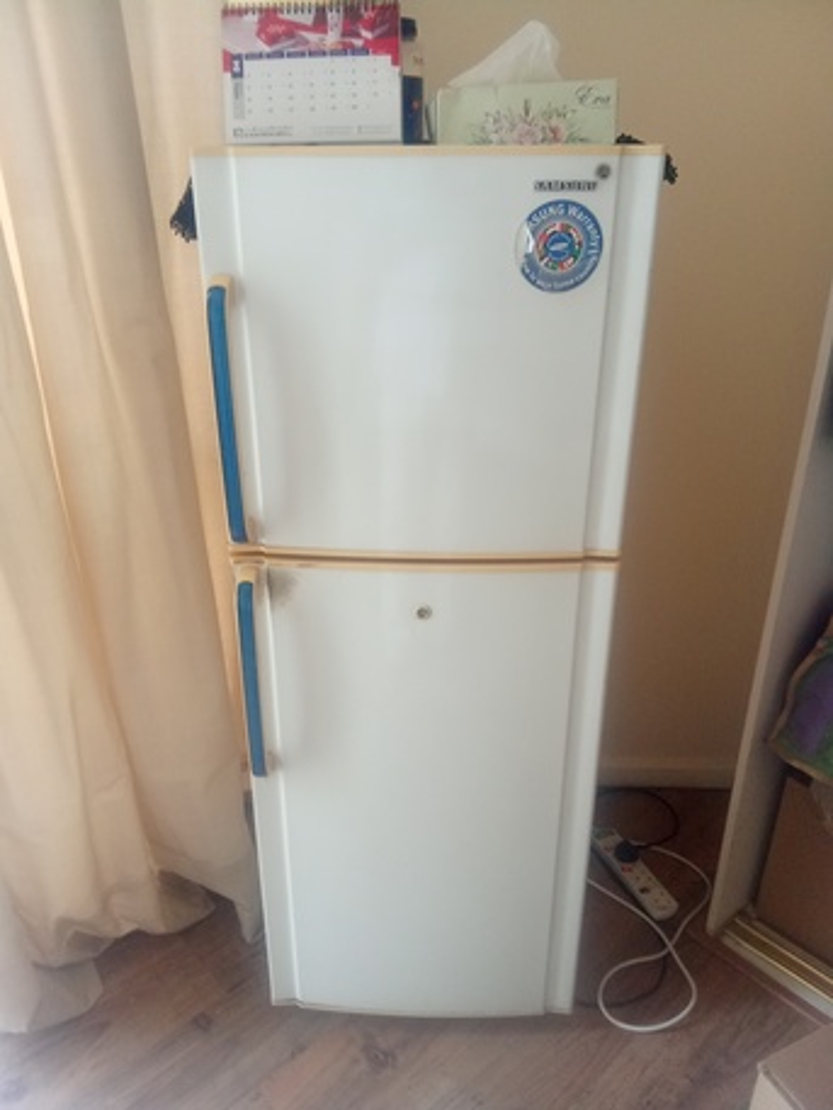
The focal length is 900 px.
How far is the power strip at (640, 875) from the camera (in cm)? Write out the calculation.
Edge pixels: (600, 827), (669, 919)
Physical size ~ 27.2 cm
Size in pixels = sqrt((669 - 600)**2 + (919 - 827)**2) = 115 px
Distance from the camera = focal length * physical size / size in pixels = 900 * 27.2 / 115 = 212.9 cm
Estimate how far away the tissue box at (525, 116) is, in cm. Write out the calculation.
Edge pixels: (434, 114), (616, 111)
Physical size ~ 24.0 cm
Size in pixels = sqrt((616 - 434)**2 + (114 - 111)**2) = 182 px
Distance from the camera = focal length * physical size / size in pixels = 900 * 24.0 / 182 = 118.7 cm
